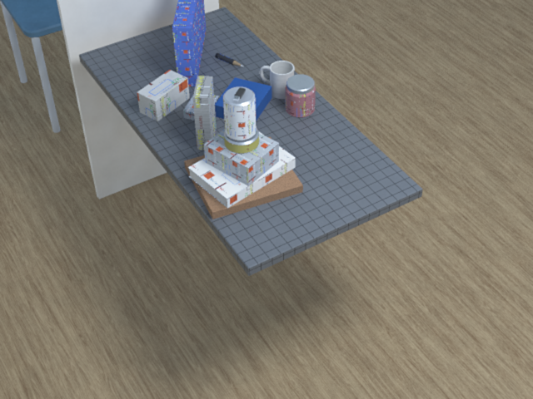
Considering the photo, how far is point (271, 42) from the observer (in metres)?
3.818

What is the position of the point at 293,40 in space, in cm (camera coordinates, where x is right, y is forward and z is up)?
(11.8, 382.9, 69.6)

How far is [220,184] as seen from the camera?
2122 mm

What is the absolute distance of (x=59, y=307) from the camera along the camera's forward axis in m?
2.763

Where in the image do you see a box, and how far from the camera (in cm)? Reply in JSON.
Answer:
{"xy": [241, 163], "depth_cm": 208.7}

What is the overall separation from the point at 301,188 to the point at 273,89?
40.1 centimetres

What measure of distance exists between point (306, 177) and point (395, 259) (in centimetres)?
78.2

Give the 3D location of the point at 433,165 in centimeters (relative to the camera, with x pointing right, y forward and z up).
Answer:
(61.3, 322.4, 12.7)

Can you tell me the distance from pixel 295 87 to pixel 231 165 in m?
0.352

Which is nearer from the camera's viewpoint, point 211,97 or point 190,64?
point 211,97

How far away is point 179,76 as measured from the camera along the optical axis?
2.426m

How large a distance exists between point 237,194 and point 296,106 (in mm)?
382

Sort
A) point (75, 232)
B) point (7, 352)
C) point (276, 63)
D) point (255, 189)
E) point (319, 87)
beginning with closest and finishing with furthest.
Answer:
point (255, 189) → point (276, 63) → point (7, 352) → point (75, 232) → point (319, 87)

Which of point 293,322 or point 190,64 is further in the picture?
point 293,322

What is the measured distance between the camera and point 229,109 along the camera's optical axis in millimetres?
2032

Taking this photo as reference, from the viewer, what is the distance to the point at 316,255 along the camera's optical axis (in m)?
2.906

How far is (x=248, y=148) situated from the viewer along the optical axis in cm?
210.0

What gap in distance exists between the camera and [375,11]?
3.990 meters
